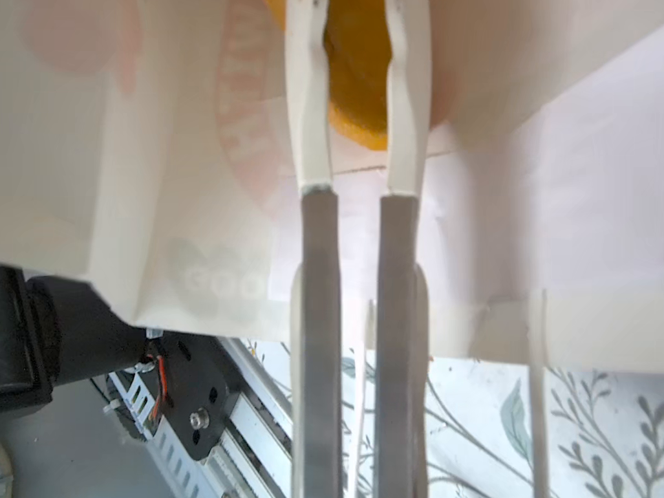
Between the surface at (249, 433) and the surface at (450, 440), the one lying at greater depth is the surface at (249, 433).
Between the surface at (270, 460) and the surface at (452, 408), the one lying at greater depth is the surface at (270, 460).
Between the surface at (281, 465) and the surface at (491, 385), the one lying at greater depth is the surface at (281, 465).
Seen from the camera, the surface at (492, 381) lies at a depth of 16.0 cm.
